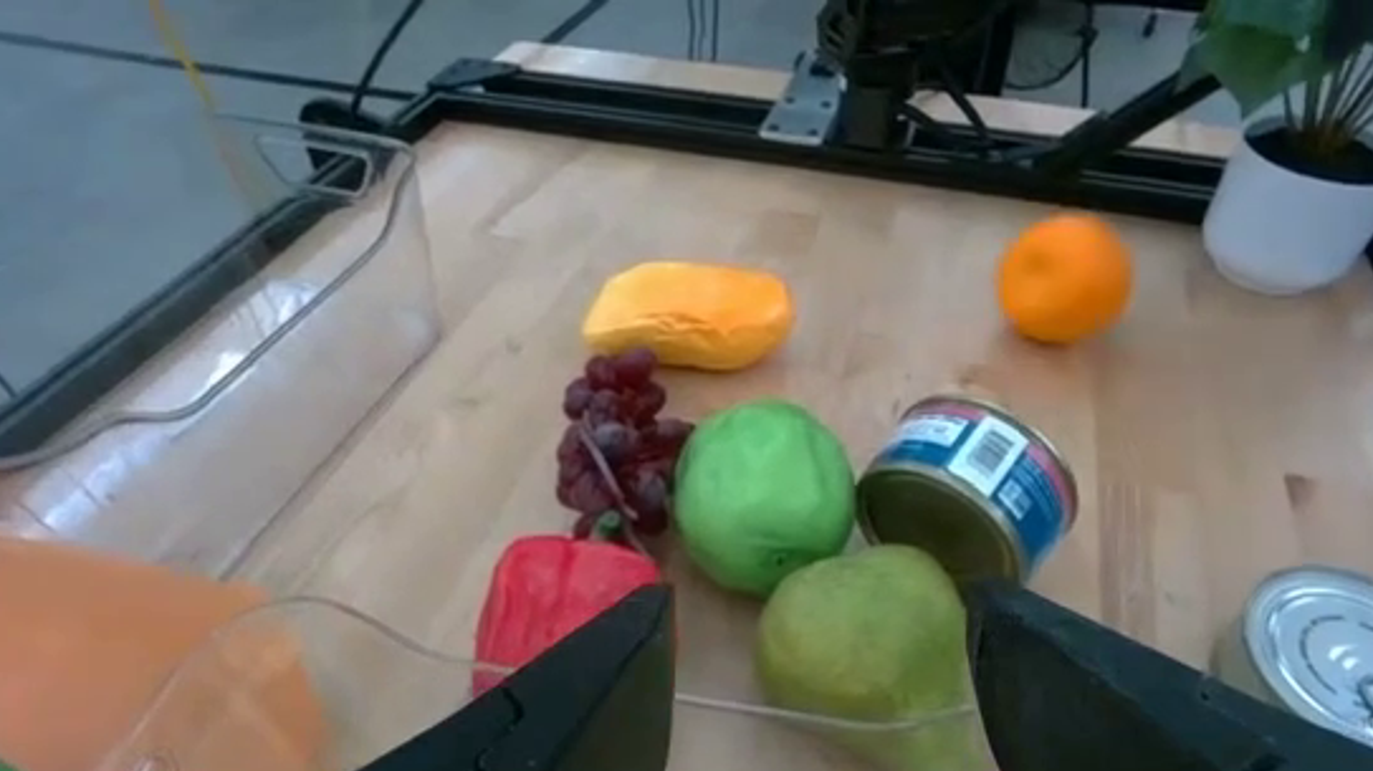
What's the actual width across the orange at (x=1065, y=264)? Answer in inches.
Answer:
2.8 in
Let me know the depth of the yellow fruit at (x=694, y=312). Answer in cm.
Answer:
Depth: 44.1 cm.
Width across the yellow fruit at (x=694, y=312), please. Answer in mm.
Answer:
Around 57 mm across.
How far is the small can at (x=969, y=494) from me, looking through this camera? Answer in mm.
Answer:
It's roughly 306 mm from the lens.
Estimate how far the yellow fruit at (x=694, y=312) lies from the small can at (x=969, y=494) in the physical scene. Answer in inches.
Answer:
About 7.8 in, straight-line.
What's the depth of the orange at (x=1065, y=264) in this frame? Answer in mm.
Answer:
About 454 mm.
